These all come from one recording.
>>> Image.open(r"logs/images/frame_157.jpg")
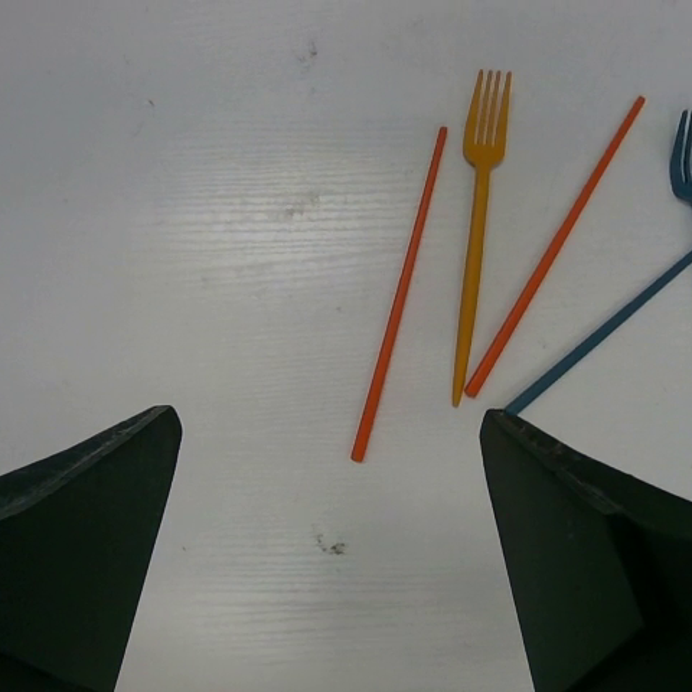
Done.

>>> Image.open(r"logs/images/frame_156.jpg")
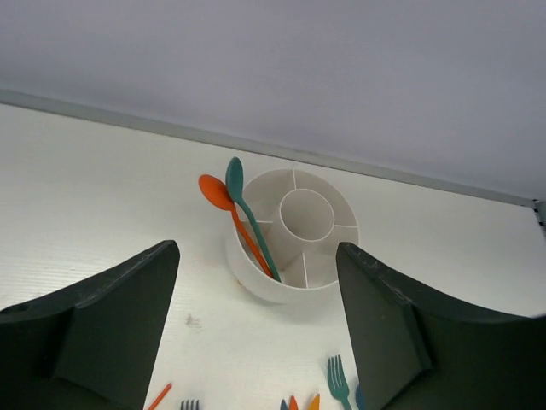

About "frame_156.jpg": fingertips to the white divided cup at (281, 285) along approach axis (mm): 71
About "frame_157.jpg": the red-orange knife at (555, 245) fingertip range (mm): 206
